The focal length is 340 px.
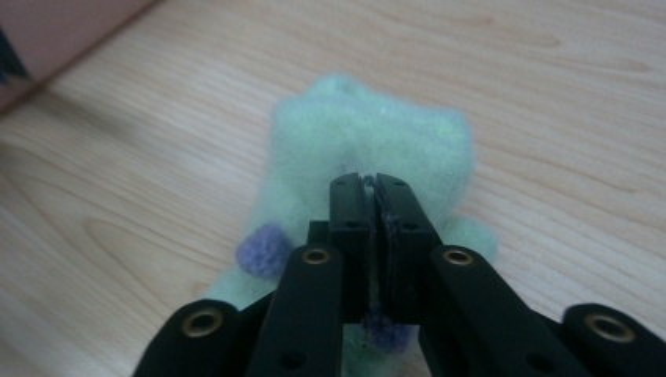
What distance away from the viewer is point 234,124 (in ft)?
0.567

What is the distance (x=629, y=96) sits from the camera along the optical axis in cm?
18.6

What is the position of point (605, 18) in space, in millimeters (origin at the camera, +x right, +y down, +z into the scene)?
(179, -112, 222)

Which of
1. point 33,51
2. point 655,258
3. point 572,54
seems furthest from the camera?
point 572,54

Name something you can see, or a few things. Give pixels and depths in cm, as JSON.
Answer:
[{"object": "top glove", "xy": [369, 134], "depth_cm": 9.6}]

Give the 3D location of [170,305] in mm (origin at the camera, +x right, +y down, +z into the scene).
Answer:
(-61, 44, 128)

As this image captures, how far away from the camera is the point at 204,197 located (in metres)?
0.152

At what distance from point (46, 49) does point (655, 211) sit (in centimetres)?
30.4

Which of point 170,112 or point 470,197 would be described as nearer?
point 470,197

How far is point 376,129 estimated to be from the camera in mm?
96

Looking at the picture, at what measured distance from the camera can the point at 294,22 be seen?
21.6 cm

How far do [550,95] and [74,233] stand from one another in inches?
9.54

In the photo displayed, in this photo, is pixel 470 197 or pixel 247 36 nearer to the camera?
pixel 470 197

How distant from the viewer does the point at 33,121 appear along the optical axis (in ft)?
0.568

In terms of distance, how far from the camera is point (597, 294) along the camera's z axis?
132mm

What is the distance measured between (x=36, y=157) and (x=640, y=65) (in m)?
0.328

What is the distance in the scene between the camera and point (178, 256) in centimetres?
13.8

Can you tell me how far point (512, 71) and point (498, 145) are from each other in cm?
5.8
